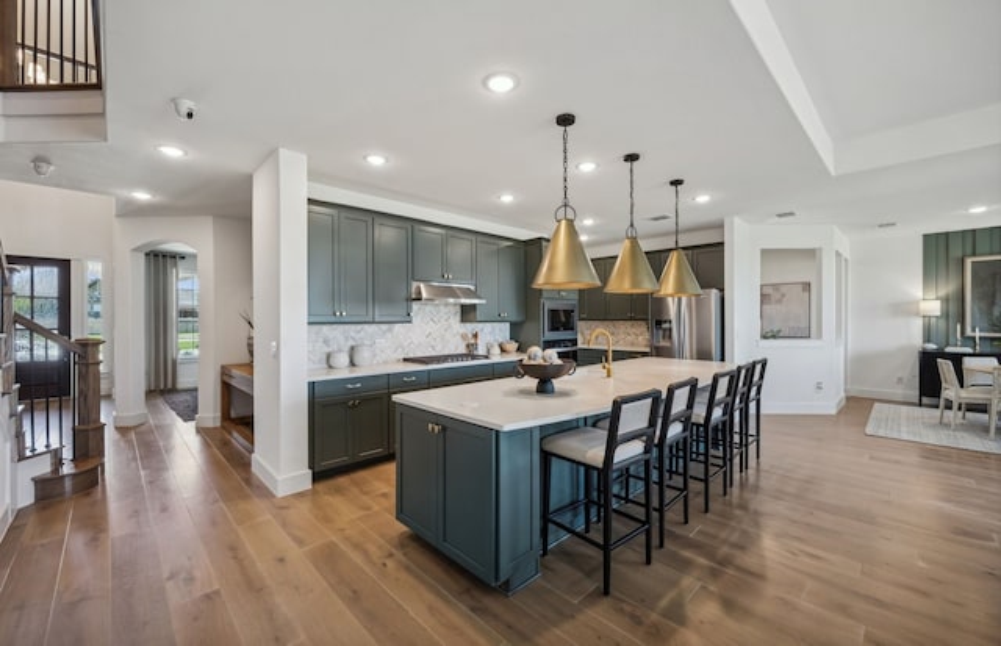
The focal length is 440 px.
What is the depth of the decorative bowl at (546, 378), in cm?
256.2
